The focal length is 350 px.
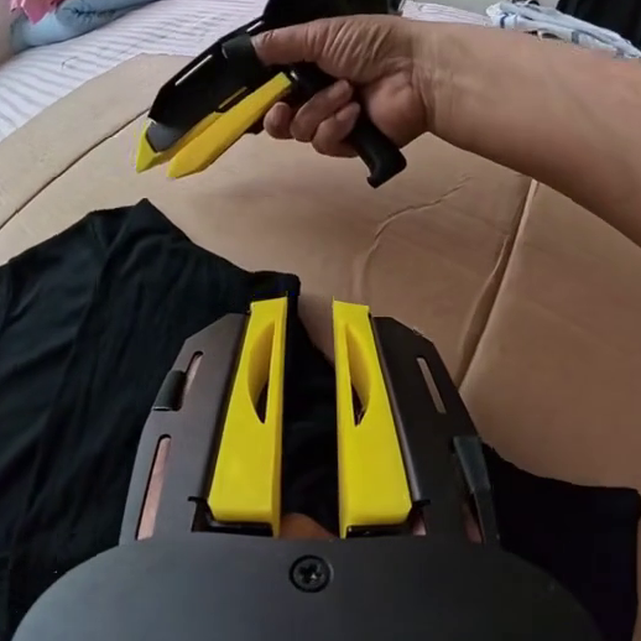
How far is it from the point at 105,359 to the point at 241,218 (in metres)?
0.226

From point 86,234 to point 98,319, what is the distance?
14.7 cm

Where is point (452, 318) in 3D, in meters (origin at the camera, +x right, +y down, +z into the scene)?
(0.132, -0.001, 0.336)

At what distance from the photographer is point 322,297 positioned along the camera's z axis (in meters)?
0.349

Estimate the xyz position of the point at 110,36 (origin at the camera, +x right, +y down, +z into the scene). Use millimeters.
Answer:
(-869, -1192, 994)

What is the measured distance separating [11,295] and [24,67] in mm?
1622

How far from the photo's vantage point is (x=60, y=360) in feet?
0.993

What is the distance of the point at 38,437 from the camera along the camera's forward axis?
0.260 meters

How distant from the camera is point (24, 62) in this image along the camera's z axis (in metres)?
1.020

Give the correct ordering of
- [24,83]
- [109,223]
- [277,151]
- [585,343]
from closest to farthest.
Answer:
[585,343]
[109,223]
[277,151]
[24,83]

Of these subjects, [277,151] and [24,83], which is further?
[24,83]

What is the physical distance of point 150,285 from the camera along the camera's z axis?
1.125 feet

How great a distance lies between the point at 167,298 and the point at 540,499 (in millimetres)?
390

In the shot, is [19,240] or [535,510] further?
[19,240]

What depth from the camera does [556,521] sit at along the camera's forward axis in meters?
0.227

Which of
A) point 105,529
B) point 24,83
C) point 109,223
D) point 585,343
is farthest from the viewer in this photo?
point 24,83

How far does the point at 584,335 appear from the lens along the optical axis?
326mm

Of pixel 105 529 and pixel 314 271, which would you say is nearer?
pixel 105 529

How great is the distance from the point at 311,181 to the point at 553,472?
427mm

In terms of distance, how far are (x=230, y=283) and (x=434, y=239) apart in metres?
0.234

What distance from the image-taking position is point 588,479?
254 mm

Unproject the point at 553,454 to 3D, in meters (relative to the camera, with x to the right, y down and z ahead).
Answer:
(0.215, 0.124, 0.268)

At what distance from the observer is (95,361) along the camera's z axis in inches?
11.90
